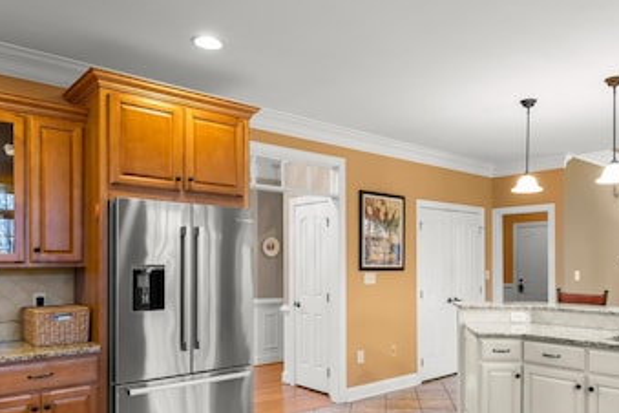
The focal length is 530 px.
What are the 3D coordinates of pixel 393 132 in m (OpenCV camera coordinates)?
(0.85, -0.70, 5.31)

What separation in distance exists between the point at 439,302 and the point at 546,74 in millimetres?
3104

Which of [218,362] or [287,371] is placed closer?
[218,362]

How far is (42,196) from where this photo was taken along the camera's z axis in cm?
329

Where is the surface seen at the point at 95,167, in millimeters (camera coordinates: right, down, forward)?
(-1209, -201, 3261)

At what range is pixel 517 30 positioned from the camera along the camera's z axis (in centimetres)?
304

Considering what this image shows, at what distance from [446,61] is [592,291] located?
4.21m

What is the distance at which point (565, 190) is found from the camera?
588cm

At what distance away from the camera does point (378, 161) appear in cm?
558

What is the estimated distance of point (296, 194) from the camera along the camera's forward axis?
17.4 ft

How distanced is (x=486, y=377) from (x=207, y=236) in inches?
82.8

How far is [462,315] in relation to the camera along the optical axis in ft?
13.3

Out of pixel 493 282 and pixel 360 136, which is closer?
pixel 360 136

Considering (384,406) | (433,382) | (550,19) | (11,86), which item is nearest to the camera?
(550,19)

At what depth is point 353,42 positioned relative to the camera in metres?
3.30

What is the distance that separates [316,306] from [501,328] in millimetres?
2149

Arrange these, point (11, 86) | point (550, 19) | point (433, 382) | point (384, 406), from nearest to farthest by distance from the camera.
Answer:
point (550, 19) → point (11, 86) → point (384, 406) → point (433, 382)

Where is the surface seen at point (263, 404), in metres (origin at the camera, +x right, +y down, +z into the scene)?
(-0.43, 1.93, 5.01)

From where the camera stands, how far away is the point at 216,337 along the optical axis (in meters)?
3.40

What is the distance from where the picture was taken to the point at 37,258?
10.6ft

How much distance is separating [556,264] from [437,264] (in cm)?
138

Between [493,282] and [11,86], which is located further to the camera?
[493,282]

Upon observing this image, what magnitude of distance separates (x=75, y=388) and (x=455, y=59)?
3.03 metres
